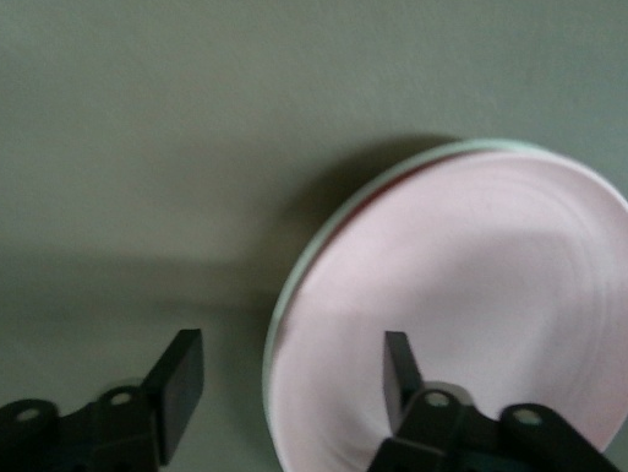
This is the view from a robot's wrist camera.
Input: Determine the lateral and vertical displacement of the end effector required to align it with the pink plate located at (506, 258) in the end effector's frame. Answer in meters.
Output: Right by 0.095 metres; up by 0.028 metres.
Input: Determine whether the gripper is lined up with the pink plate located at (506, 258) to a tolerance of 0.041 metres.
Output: Nope.
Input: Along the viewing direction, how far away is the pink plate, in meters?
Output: 0.215 metres.
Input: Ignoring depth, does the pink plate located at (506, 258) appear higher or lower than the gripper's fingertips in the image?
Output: Higher.
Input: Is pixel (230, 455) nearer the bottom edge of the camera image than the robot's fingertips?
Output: Yep.
